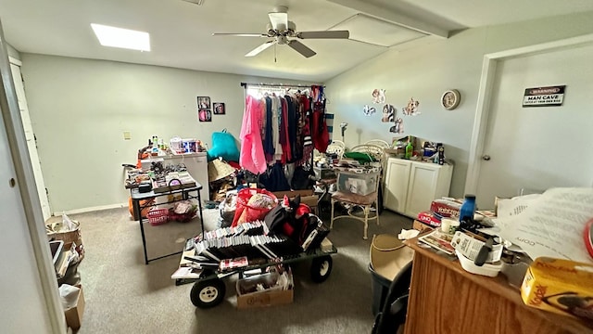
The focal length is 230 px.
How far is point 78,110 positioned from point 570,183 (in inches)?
227

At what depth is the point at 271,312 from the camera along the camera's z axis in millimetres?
1669

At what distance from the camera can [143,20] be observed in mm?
2215

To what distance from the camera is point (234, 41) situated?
9.25 ft

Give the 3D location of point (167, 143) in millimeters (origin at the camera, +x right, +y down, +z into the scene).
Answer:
(-2196, -401, 3875)

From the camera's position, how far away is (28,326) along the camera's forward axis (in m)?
0.96

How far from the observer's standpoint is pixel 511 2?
195 centimetres

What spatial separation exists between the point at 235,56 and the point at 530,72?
3.47m

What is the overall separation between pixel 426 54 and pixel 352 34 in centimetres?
110

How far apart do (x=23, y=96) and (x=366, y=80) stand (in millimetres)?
4813

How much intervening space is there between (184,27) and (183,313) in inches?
105

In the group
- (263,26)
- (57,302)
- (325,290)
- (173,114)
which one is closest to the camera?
(57,302)

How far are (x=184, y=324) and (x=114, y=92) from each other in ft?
11.2

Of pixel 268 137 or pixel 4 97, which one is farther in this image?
pixel 268 137

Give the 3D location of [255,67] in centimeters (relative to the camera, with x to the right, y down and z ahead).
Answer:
(-71, -171, 391)

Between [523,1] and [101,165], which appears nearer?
[523,1]

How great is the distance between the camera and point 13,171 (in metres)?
1.00

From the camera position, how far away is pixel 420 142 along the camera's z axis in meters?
3.27

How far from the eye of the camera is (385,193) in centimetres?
348

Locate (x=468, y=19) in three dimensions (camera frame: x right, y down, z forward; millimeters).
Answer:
(1800, -1538, 2389)

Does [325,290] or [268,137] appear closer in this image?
[325,290]

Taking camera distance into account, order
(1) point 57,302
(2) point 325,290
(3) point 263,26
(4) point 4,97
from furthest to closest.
(3) point 263,26, (2) point 325,290, (1) point 57,302, (4) point 4,97

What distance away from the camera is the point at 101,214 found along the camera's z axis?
129 inches
